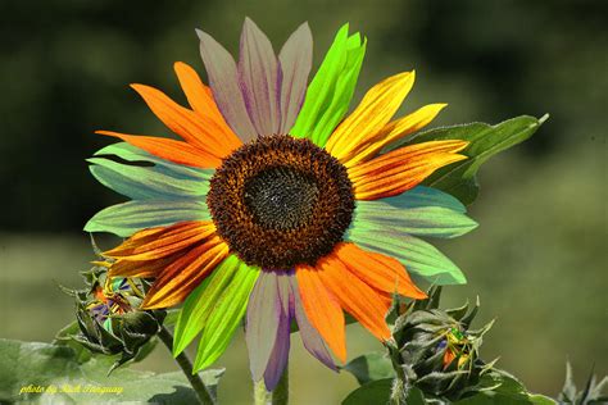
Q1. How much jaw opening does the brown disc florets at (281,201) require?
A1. 55 mm

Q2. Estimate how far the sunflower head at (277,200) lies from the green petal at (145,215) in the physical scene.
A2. 50 mm

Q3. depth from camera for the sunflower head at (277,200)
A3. 653 mm

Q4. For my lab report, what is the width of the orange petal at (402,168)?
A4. 15 mm

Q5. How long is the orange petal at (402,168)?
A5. 45 mm

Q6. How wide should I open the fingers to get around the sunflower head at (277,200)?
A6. 143 mm

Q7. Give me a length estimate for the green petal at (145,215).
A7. 45 mm

